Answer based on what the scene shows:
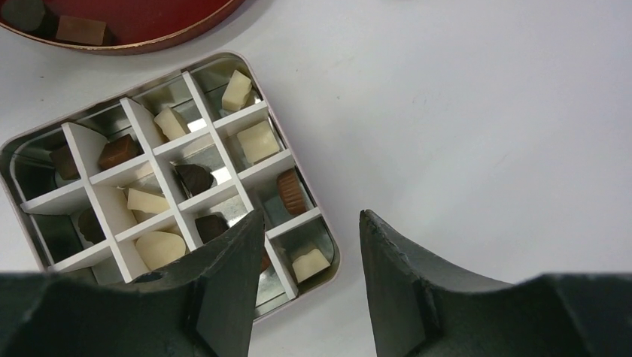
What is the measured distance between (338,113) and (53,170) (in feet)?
0.774

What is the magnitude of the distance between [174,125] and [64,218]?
0.108 meters

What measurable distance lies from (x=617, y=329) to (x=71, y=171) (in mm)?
301

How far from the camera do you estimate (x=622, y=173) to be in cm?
30.5

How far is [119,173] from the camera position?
22.1cm

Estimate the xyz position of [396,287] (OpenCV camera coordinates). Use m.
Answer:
(0.021, 0.028, 0.083)

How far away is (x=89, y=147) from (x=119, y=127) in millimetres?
34

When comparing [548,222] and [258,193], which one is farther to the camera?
[548,222]

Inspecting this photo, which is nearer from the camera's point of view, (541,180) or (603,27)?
(541,180)

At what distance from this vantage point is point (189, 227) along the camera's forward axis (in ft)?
0.733

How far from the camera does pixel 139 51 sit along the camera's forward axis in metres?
0.273

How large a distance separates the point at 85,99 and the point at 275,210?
0.190 meters

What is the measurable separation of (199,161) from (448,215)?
21.8cm

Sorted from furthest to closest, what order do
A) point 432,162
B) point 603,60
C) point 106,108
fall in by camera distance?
point 603,60, point 432,162, point 106,108

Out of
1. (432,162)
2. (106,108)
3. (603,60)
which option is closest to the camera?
(106,108)

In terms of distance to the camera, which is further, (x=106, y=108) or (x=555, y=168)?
(x=555, y=168)

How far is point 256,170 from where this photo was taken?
0.746 ft

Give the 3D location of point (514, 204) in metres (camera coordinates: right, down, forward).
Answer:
(0.179, 0.024, 0.292)

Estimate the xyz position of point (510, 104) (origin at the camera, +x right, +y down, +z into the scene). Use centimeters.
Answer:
(18.3, -7.0, 30.5)

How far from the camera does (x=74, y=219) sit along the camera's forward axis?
0.252 m

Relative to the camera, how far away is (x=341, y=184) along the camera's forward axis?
0.283 meters

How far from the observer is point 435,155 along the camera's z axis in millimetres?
293

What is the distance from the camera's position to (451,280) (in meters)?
0.069
